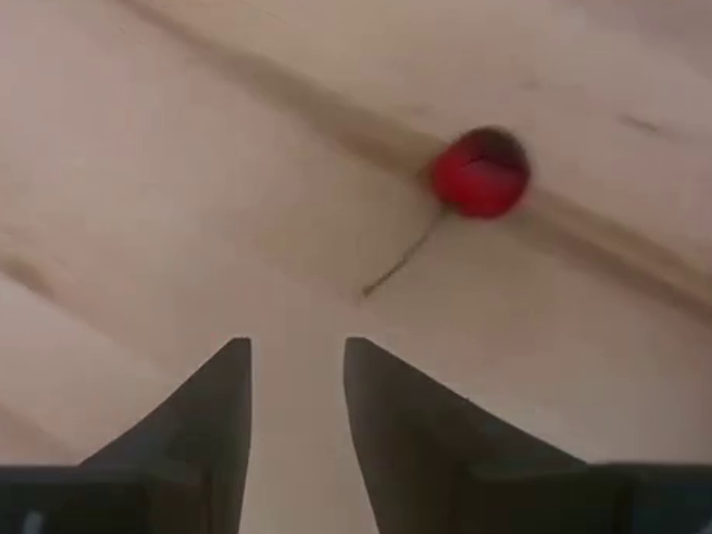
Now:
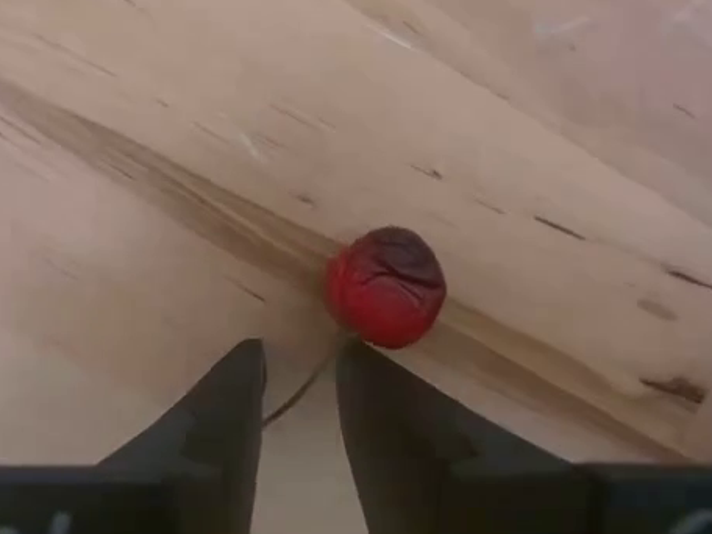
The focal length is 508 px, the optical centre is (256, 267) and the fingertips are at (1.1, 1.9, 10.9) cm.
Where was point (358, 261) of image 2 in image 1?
[457, 153]
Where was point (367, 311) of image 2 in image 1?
[462, 189]
